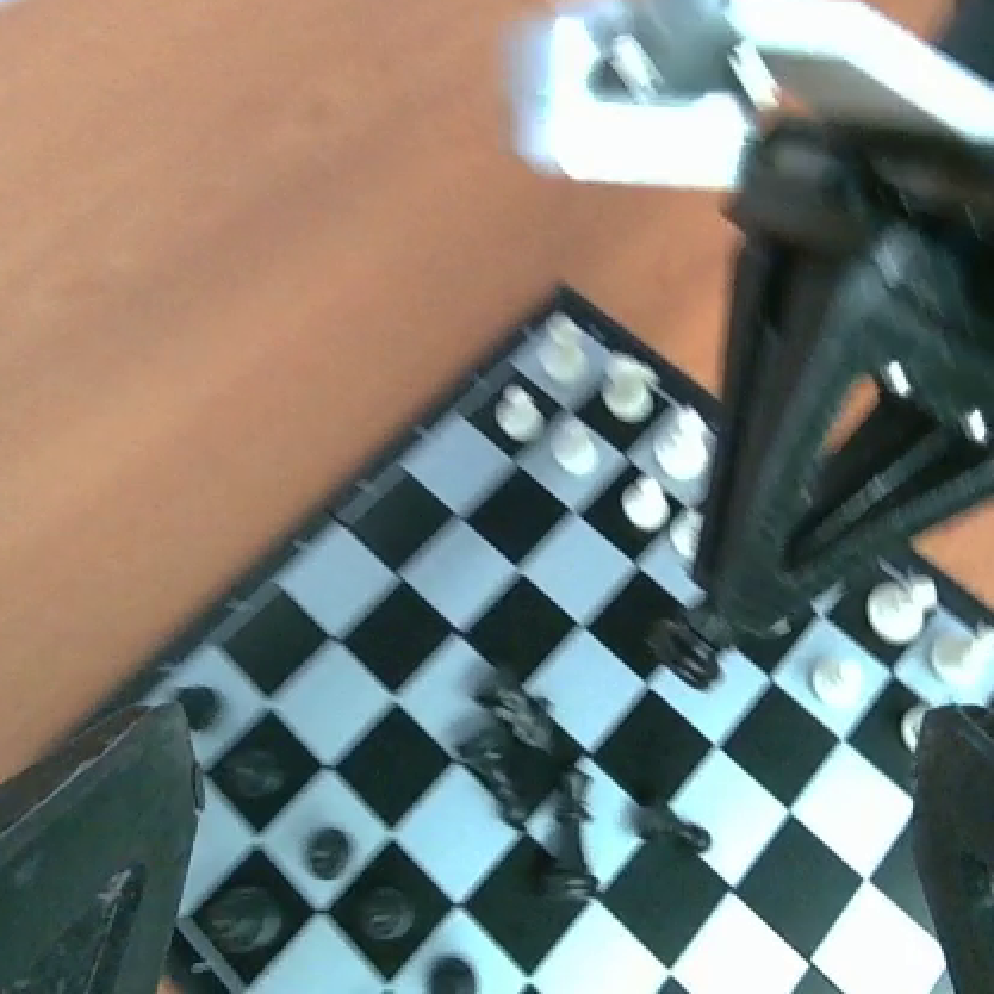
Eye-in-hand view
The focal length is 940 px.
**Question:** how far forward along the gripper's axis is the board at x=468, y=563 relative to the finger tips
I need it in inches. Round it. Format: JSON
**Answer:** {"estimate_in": 9}

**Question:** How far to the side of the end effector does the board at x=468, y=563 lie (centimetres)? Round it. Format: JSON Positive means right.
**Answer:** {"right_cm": -3}

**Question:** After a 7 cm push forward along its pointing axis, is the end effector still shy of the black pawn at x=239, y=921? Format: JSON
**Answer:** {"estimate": true}

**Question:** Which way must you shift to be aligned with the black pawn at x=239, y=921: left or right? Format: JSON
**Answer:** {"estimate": "left"}

